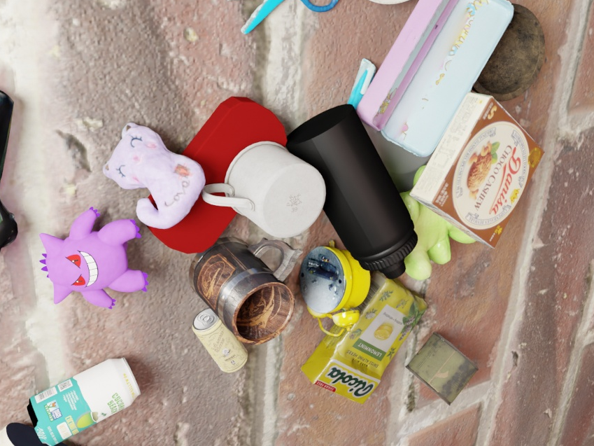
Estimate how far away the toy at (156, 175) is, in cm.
60.9
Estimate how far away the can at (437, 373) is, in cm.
100.5
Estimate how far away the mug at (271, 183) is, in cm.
64.8
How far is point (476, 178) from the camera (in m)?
0.77
